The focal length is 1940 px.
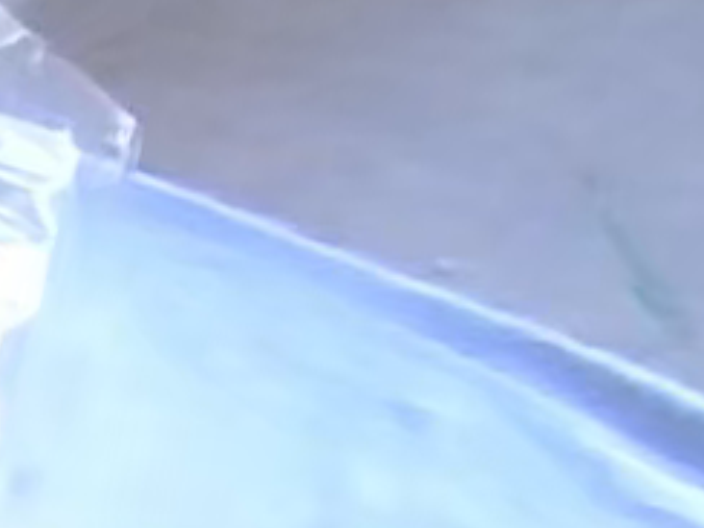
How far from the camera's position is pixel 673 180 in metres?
0.430

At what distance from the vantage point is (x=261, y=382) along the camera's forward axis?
36.3 centimetres

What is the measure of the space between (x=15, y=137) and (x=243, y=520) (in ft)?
0.269

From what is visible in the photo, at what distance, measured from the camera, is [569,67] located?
495mm

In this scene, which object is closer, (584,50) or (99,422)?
(99,422)

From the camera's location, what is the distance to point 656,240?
0.410 metres

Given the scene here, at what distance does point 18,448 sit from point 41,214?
0.043 m

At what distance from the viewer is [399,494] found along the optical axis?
1.097 ft

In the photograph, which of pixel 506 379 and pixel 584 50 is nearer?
pixel 506 379

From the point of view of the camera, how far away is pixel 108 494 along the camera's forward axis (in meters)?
0.329

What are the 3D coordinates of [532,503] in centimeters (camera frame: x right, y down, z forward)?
(3.0, 4.0, 33.2)

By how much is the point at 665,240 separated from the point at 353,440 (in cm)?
9.5

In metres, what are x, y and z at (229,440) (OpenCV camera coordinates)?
(-0.022, 0.031, 0.344)

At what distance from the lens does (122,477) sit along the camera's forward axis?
0.333 meters

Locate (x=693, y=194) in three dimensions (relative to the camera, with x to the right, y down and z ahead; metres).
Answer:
(0.072, -0.015, 0.425)

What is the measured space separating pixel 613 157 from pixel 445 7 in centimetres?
10.1

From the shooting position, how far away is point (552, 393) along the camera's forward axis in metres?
0.355

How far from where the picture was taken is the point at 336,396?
36.0cm

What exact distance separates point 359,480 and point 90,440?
0.049 meters

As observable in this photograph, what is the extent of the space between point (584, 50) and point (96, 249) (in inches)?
6.02
